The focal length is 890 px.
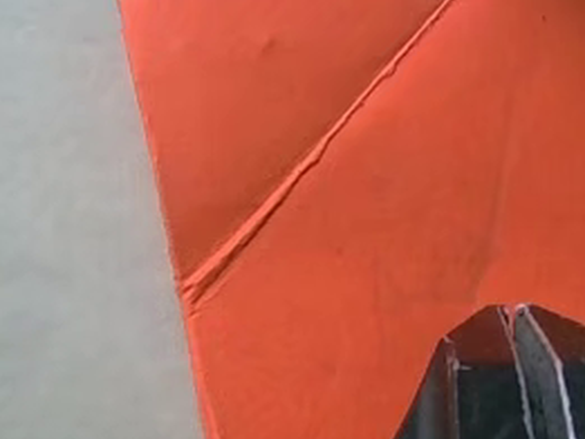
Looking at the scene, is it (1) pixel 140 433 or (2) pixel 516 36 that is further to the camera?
(2) pixel 516 36

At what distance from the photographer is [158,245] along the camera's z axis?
0.356 ft

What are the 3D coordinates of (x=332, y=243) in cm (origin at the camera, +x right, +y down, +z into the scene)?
(0.5, 0.3, 10.9)

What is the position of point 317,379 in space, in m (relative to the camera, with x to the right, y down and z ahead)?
(0.003, 0.018, 0.098)

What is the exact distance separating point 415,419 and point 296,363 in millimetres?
27

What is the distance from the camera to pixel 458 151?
12.0cm

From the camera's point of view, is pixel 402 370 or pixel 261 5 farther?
pixel 261 5

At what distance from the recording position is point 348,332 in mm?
102

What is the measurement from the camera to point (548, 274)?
0.11 metres

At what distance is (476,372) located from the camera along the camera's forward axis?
7.2cm

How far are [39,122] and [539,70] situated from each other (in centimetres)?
6.9

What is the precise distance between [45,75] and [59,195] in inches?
0.76

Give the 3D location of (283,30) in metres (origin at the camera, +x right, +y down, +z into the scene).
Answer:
(-0.001, -0.026, 0.127)

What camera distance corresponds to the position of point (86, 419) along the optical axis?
0.322 feet

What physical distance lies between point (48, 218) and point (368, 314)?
0.04 metres

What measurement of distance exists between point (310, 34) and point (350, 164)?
0.02 m

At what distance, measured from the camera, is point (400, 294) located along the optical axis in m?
0.11

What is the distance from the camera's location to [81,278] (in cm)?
10.7

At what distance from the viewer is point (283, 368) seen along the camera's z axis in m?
0.10
